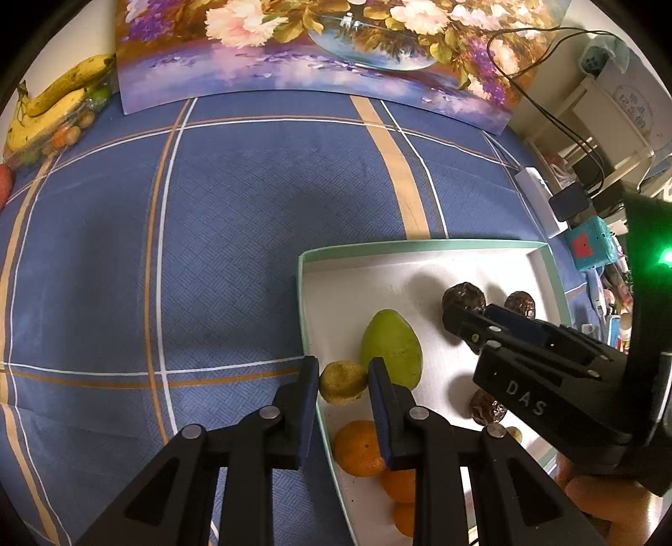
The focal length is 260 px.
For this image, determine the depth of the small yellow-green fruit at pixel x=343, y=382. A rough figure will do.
113 millimetres
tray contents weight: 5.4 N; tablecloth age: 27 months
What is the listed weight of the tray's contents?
The tray's contents are listed as weighing 5.4 N.
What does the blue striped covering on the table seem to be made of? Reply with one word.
Fabric
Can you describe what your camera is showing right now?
Your gripper is over a white tray with a green rim holding several fruits, on a table with a blue striped tablecloth, with a floral picture and a container of bananas and other fruit further back.
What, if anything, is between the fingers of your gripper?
A small round yellowish-brown fruit is between your gripper's fingertips.
